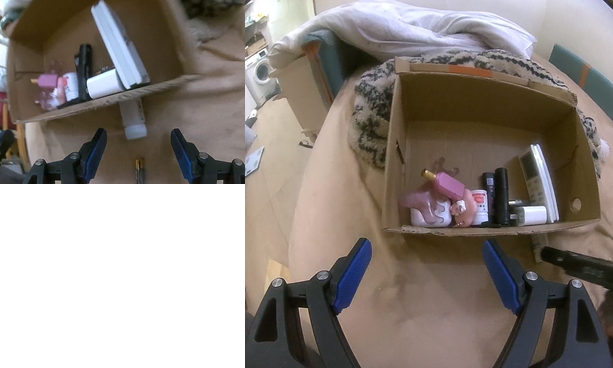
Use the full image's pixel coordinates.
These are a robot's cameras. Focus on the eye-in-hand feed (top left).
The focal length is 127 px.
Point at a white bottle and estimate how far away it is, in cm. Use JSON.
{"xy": [133, 120], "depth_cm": 13.7}
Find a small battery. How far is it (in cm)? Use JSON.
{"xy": [140, 173], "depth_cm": 14.0}
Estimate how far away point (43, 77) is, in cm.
17.3
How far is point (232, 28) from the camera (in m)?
0.123
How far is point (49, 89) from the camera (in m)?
0.183
